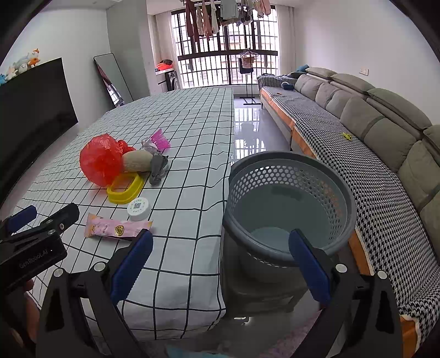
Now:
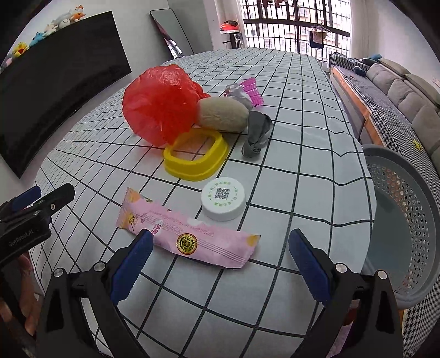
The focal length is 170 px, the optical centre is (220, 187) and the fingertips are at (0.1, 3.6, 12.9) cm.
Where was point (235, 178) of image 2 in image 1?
[144, 197]
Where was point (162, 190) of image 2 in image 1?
[108, 212]
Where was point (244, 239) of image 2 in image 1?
[145, 224]
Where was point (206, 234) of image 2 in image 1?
[128, 224]
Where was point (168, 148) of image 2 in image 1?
[109, 187]
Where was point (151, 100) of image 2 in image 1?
[95, 159]
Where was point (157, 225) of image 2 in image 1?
[106, 225]
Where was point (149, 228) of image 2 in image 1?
[102, 228]
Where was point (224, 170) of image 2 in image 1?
[141, 194]
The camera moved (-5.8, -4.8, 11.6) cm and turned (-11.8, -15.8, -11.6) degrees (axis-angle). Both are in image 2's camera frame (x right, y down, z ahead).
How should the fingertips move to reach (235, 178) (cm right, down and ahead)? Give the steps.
In image 1: (144, 197)
Lens distortion: too large to triangulate
Depth by eye ≈ 16.6 cm
Right of the camera = (x - centre x) * depth / focal length = (235 - 220) * 16.6 / 170 = 1.5 cm
Down from the camera = (y - centre y) * depth / focal length = (178 - 187) * 16.6 / 170 = -0.9 cm
Offset = (right, down, depth) - fingertips = (1.5, -0.9, 16.6) - (0.1, 3.6, 12.9) = (1.4, -4.5, 3.7) cm
Would closing now pinch that exact spot? no
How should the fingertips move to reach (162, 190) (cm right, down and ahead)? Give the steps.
In image 1: (108, 212)
Lens distortion: large, but it has little effect on this depth
With the camera's turn undone = (108, 212) rotated by (11.8, 15.8, 11.6) degrees = (167, 160)
Shift in y = 160 - 190 = -30 px
Pixels from centre = 160 - 187 = -27 px
Depth = (focal length * move down - pixels from centre * move ahead) / shift = (170 * (-4.8) - (-27) * 11.6) / (-30) = (-816 - (-313.2)) / (-30) = -502.8 / (-30) = 16.8 cm
Right of the camera ≈ -6.0 cm
Down from the camera ≈ 0.3 cm
Offset = (right, down, depth) - fingertips = (-6.0, 0.3, 16.8) - (0.1, 3.6, 12.9) = (-6.1, -3.3, 3.9) cm
Would closing now pinch that exact spot? no
